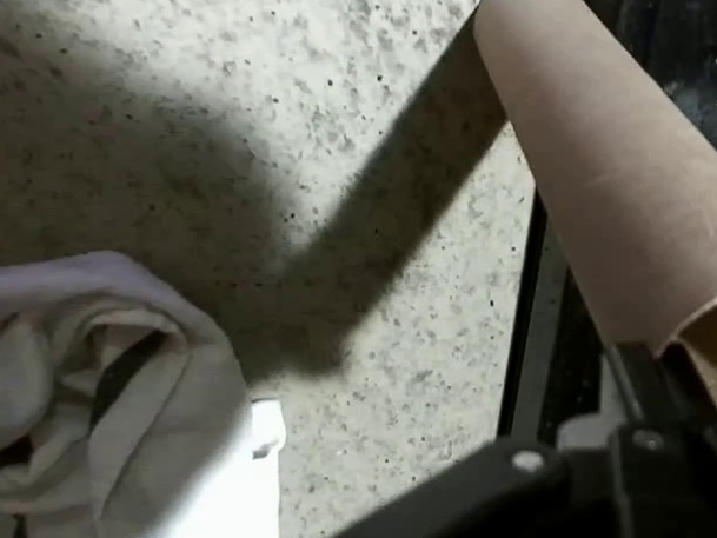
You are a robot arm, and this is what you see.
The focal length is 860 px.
Input: depth from camera for the point at (672, 449)
Answer in inches. Answer in JSON.
Output: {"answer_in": 4.7}
Input: depth from camera for the point at (87, 185)
Answer in inches. Answer in JSON.
Output: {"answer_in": 16.1}
Input: depth from camera for the point at (260, 397)
Answer in inches. Answer in JSON.
Output: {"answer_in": 18.6}
Input: depth from camera for the point at (450, 218)
Answer in inches. Answer in JSON.
Output: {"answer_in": 17.6}
Input: depth from camera for the point at (298, 134)
Answer in inches. Answer in JSON.
Output: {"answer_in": 16.3}
Input: depth from camera for the point at (296, 301)
Answer in inches. Answer in JSON.
Output: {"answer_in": 17.8}
